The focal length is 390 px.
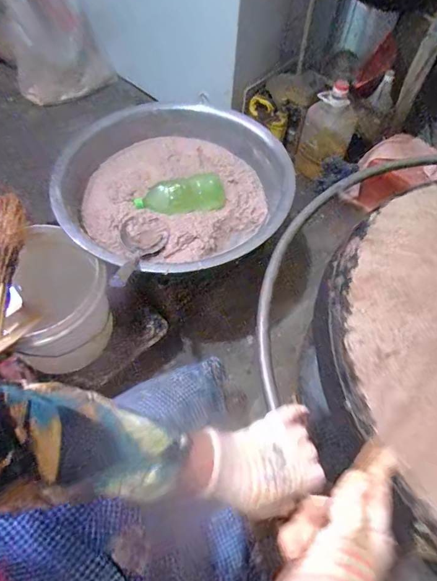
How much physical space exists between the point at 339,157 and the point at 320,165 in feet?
0.231

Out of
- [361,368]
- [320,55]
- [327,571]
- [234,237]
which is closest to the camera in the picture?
[327,571]

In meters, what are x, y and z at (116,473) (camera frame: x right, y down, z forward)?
(-0.094, 0.168, 0.371)

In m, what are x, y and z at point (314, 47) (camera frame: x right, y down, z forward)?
(0.335, -0.851, 1.313)

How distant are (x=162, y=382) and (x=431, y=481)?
36.8 centimetres

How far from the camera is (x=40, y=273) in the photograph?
94.8cm

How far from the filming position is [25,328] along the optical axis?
0.708 meters

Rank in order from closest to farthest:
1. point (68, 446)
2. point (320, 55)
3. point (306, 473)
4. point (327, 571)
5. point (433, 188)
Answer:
1. point (327, 571)
2. point (68, 446)
3. point (306, 473)
4. point (433, 188)
5. point (320, 55)

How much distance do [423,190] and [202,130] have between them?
62.3 centimetres

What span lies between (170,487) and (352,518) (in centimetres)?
17.2

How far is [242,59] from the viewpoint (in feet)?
4.302

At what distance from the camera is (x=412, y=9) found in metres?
1.056

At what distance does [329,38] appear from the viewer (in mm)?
1313

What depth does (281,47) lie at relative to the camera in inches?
50.57

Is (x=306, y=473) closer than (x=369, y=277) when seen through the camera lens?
Yes

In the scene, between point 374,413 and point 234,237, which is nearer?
point 374,413

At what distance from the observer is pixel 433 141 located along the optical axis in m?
1.286

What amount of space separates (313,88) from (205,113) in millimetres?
425

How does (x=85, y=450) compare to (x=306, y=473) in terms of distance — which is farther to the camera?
(x=306, y=473)

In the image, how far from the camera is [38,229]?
2.715ft

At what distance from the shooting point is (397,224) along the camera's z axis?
0.622m

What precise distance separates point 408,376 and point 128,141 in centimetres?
92.0

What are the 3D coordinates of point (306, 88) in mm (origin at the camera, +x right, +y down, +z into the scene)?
(277, -646, 1203)
